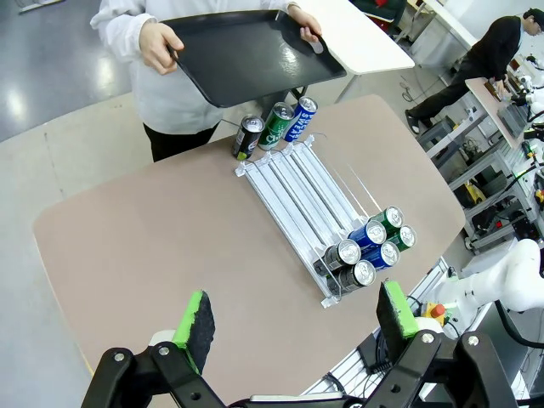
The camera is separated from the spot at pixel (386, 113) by 1.05 m.
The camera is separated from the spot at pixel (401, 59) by 1.35 m.
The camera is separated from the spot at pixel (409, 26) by 3.28 m.
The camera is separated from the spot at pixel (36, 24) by 1.71 m.
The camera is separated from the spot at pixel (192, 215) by 0.64 m.
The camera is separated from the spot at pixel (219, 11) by 0.61 m.
